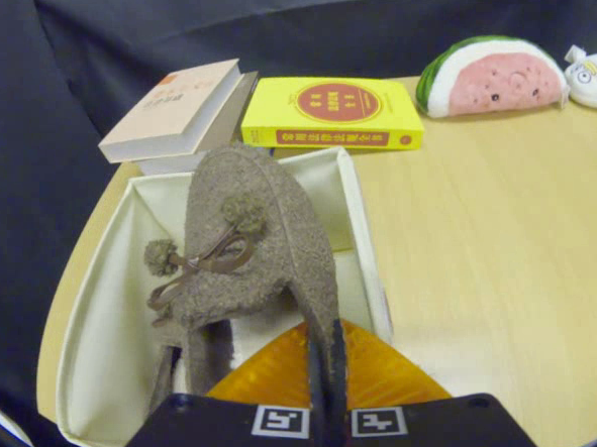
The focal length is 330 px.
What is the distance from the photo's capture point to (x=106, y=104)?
2.471ft

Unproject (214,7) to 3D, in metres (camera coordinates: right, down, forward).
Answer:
(-0.218, -0.554, 0.573)

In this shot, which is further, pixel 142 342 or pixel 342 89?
pixel 342 89

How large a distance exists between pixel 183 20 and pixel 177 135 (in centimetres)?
47.9

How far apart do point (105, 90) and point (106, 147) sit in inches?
19.44

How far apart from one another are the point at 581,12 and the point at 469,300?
97.7 centimetres

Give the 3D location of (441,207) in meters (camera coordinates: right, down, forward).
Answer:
(0.169, -0.019, 0.360)

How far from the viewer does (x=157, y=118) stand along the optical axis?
0.432 metres

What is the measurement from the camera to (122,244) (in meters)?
0.239

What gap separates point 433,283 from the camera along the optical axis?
297 mm

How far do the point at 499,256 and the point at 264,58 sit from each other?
69.4cm

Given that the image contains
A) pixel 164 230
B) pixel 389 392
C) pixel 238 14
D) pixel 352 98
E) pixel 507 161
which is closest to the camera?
pixel 389 392

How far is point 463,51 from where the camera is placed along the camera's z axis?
405 mm

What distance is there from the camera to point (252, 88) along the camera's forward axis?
53.5 centimetres

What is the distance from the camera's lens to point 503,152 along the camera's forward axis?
0.405m

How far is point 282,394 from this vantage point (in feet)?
0.305

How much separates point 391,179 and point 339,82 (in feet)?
0.788

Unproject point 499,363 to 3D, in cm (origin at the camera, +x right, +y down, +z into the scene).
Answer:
(16.8, 15.2, 22.1)

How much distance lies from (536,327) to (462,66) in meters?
0.441

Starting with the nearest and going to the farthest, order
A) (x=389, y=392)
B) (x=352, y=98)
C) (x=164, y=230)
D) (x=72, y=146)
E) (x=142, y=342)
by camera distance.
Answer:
1. (x=389, y=392)
2. (x=142, y=342)
3. (x=164, y=230)
4. (x=352, y=98)
5. (x=72, y=146)

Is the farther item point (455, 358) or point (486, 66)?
point (486, 66)

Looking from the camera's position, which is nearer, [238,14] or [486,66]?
[486,66]

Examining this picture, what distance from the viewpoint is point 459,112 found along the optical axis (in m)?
0.458
